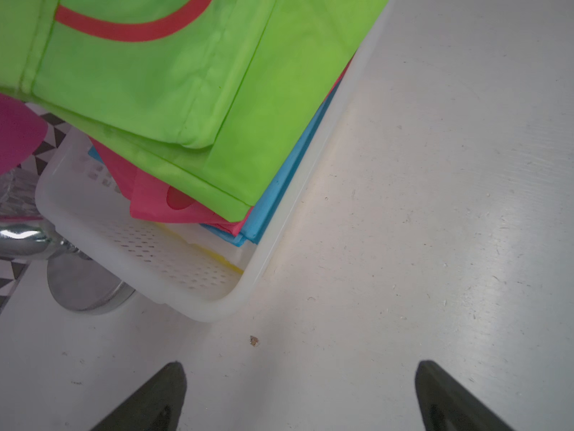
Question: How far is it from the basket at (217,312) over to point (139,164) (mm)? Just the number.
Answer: 108

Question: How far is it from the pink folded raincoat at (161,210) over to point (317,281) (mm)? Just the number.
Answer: 166

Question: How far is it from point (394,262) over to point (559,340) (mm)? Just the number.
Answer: 141

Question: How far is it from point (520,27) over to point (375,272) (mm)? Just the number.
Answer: 326

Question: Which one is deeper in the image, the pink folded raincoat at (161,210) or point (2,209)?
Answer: point (2,209)

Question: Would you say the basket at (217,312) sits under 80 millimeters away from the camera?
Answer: No.

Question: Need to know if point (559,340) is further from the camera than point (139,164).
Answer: Yes.

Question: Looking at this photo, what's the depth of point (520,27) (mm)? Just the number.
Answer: 303

